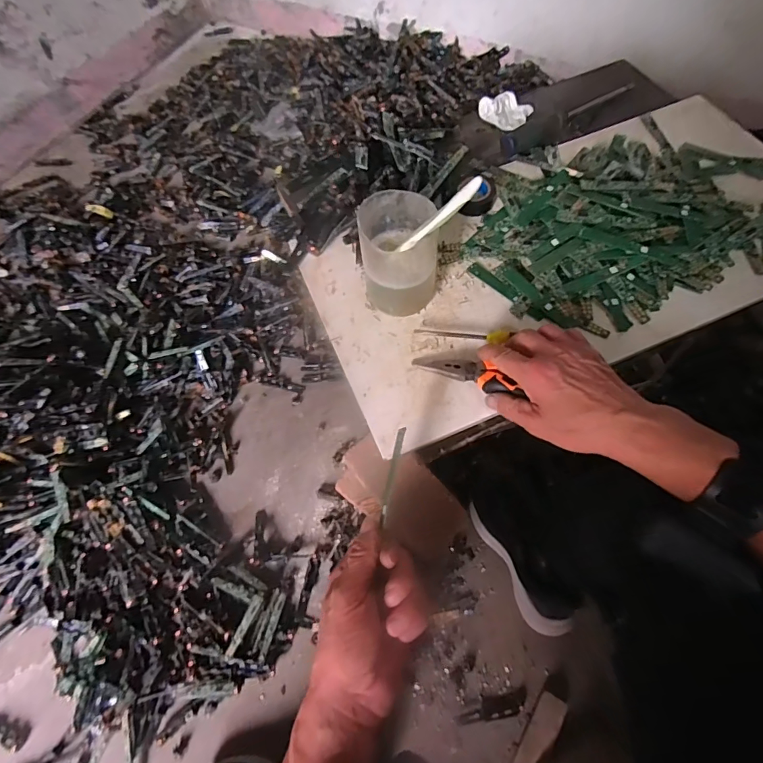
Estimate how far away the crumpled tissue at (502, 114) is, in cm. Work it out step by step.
Endpoints: (477, 111), (533, 111)
True span: about 7.7 cm
Span in the image = 533 - 477 = 56 px
Focal length: about 440 px
Depth = focal length * true span / span in the image = 440 * 7.7 / 56 = 60.5 cm
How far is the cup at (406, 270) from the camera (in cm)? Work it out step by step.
Endpoints: (395, 190), (400, 316)
True span: about 12.6 cm
Span in the image = sqrt((400 - 395)^2 + (316 - 190)^2) = 126 px
Depth = focal length * true span / span in the image = 440 * 12.6 / 126 = 44.0 cm
